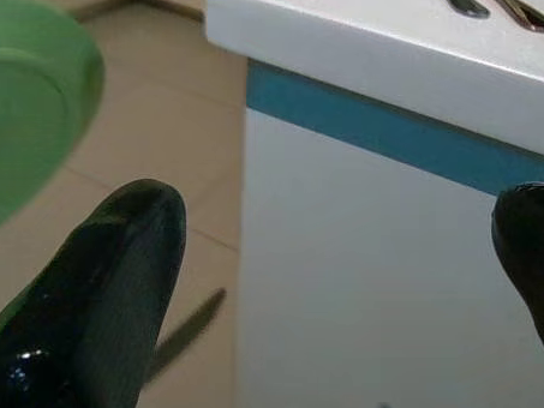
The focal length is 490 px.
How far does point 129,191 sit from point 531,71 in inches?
7.77

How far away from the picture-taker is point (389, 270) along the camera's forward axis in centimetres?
33.9

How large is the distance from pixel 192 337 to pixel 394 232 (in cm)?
74.4

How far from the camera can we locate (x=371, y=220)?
321 millimetres

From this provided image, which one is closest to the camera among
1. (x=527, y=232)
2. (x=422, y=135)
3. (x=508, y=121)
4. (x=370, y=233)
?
(x=527, y=232)

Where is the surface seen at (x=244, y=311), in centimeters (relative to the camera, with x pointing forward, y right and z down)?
(46.8, -2.5, 10.0)

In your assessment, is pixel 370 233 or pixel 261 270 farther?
pixel 261 270

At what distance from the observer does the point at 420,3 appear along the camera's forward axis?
28.0cm

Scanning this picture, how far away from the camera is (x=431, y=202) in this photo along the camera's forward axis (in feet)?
0.943

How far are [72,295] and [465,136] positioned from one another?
230mm

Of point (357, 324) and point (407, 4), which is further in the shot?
point (357, 324)

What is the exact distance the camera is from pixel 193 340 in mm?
977

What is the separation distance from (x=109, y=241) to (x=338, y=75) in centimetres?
19.9

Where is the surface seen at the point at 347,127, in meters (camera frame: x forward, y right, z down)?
(0.287, 0.045, -0.046)

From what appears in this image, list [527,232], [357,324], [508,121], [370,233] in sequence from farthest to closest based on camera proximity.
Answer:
[357,324] > [370,233] > [508,121] > [527,232]

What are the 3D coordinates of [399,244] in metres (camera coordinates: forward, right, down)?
(0.320, 0.084, 0.026)

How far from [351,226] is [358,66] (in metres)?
0.125

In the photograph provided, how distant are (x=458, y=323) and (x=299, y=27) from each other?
0.743 feet

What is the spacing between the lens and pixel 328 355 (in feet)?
1.446

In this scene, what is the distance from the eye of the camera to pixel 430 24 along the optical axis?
25.1 centimetres

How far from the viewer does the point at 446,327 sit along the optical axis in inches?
13.51

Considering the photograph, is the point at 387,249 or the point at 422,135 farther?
the point at 387,249

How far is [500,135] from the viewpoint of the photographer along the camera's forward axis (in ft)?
0.741
